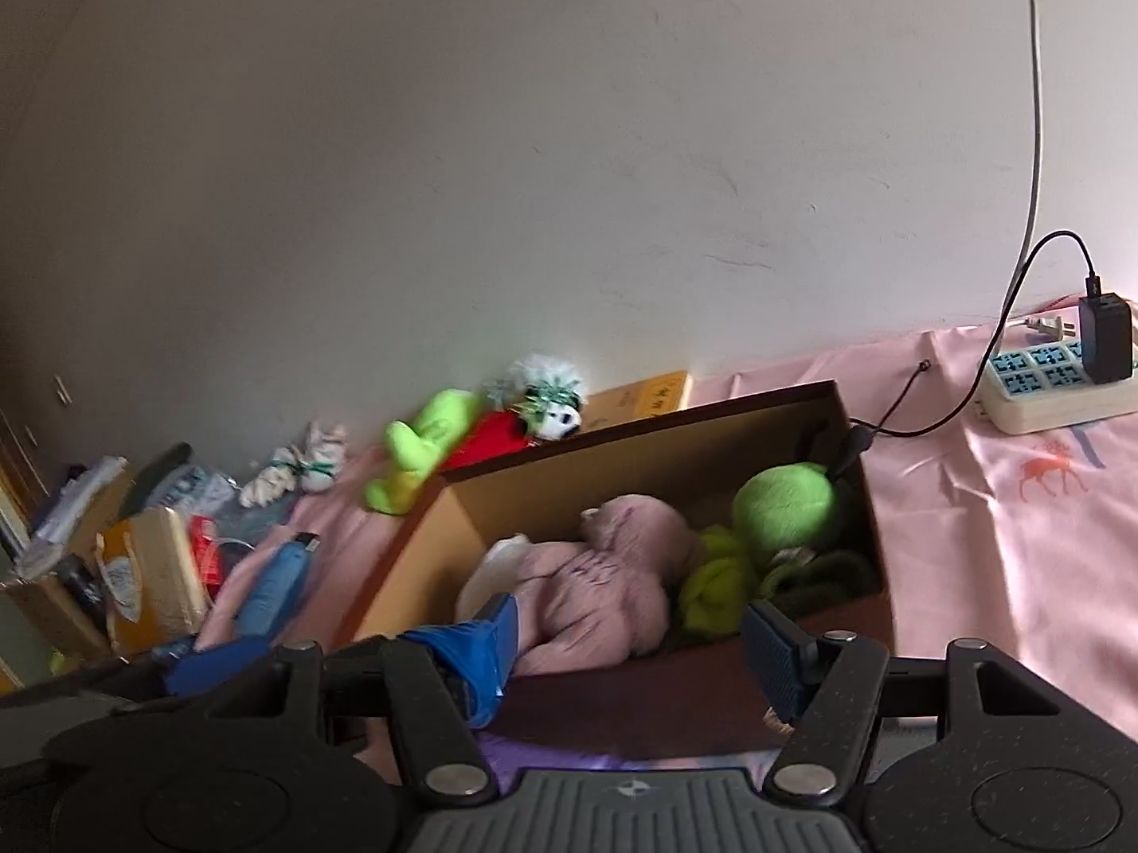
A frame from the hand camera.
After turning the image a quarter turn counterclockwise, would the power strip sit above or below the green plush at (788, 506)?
Above.
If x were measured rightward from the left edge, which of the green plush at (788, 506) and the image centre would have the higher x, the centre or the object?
The object.
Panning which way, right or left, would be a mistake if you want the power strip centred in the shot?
Left.
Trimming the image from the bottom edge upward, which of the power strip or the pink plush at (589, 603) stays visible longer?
The power strip.
